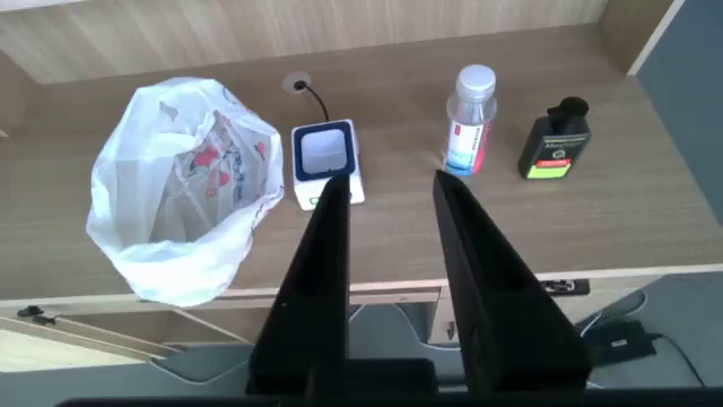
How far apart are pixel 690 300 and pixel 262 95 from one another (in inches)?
59.46

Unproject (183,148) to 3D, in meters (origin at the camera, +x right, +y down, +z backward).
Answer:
(-0.288, -0.084, -0.597)

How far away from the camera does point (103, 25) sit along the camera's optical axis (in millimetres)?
666

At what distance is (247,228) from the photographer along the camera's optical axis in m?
0.49

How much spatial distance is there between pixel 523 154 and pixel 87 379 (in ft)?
4.73

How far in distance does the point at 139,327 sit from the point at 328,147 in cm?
82.1

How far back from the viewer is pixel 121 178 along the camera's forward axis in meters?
0.54

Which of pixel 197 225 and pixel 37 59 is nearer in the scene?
pixel 197 225

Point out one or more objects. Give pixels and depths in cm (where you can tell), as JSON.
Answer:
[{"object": "clear bottle", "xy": [468, 122]}, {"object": "counter", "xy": [633, 215], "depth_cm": 50.5}, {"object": "black bottle", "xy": [554, 143], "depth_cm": 46.9}]

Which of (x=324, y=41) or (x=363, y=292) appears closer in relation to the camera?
(x=363, y=292)

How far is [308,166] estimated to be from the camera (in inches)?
20.47

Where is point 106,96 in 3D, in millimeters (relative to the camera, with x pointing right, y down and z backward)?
(-532, -218, -764)

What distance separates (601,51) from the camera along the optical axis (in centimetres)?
66.8

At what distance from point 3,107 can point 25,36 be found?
14.4 cm

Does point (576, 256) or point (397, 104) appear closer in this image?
point (576, 256)

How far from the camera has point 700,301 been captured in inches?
48.05

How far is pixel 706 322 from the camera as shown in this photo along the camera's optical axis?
3.881ft

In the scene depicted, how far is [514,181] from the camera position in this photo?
21.78 inches
